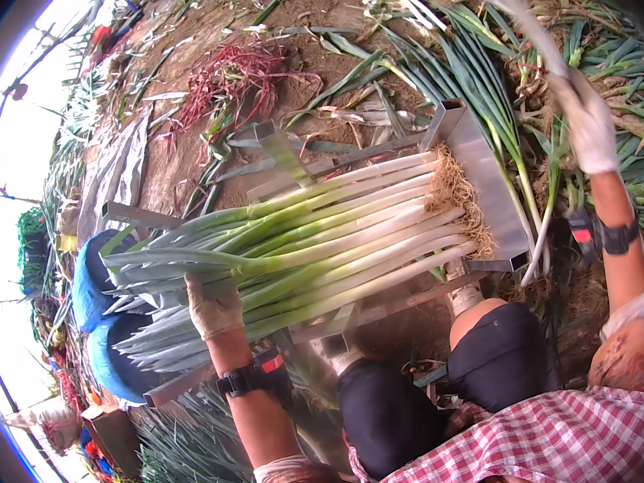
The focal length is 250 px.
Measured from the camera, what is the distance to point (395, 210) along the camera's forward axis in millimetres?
415

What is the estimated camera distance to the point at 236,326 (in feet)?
1.045

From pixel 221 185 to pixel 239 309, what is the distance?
498mm

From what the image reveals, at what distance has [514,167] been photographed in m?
0.529

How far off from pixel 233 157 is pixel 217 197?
0.135 metres

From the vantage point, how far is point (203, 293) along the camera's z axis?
1.088ft

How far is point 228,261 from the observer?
33.2 cm

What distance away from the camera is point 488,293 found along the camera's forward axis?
54.5 centimetres

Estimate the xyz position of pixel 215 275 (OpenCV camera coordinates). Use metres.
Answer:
(-0.155, 0.047, 0.333)

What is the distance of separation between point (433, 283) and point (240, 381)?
0.511 m

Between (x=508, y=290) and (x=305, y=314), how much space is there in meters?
0.555

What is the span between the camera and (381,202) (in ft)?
1.395

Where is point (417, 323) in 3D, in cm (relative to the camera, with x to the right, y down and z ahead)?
(24.6, 21.2, 58.7)

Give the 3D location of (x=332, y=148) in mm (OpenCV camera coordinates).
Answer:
(27, -259, 659)

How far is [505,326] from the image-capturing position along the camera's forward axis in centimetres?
18.5

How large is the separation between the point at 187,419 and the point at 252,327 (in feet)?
2.611

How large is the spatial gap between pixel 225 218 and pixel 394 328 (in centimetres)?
48.5

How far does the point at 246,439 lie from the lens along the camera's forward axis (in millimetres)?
238
